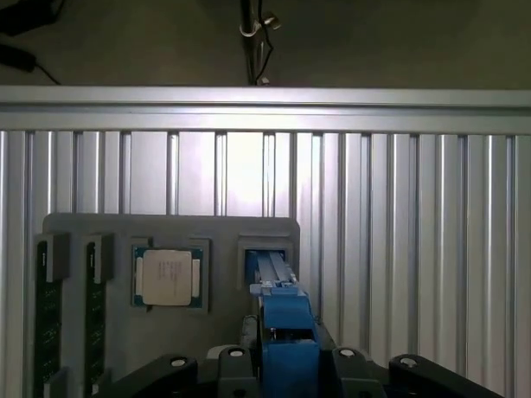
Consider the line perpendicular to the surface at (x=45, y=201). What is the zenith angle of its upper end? About 0°
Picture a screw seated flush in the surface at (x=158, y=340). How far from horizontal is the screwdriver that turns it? About 90°
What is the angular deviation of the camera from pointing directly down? About 2°
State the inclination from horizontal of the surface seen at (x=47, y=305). About 80°
